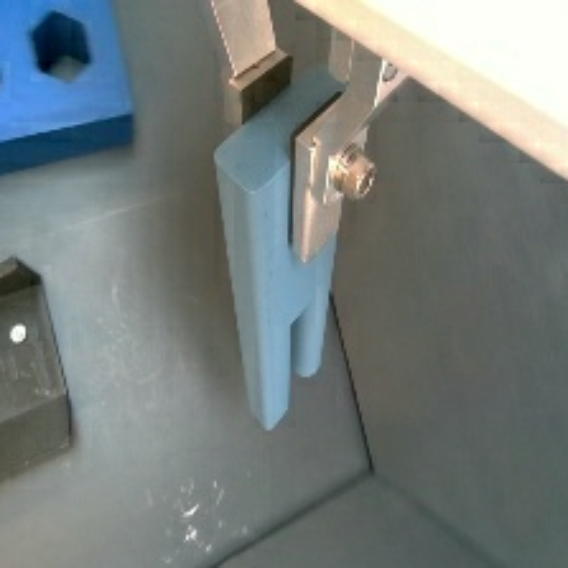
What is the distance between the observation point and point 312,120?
0.13 m

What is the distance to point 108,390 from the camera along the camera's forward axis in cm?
32.8

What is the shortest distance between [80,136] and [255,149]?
23.8 centimetres

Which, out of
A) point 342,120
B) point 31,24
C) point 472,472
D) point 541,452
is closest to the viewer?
point 342,120

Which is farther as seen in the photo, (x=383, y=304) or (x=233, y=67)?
(x=383, y=304)

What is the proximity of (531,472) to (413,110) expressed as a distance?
0.813 ft

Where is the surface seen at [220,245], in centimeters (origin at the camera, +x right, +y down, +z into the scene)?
(-6.0, -2.7, 37.2)

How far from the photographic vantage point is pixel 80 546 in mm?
311

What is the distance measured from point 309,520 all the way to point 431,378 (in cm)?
14.9

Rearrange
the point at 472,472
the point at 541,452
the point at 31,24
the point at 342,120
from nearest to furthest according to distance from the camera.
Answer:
1. the point at 342,120
2. the point at 31,24
3. the point at 541,452
4. the point at 472,472

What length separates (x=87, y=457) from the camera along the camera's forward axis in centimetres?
31.8

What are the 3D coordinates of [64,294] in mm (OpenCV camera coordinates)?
(-183, 6, 322)

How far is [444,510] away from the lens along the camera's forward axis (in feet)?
1.21

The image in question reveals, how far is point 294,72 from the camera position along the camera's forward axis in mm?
397

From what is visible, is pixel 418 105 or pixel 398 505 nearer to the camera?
pixel 418 105

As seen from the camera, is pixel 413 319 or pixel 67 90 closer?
pixel 67 90

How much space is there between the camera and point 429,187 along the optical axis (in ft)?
1.14

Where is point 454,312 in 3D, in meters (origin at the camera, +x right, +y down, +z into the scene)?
(0.147, 0.018, 0.349)

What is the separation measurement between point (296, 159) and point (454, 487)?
32.7cm

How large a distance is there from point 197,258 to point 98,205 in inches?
3.63

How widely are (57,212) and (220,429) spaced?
19.9cm

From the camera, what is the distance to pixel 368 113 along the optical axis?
0.366 feet

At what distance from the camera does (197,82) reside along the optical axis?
37.7 centimetres
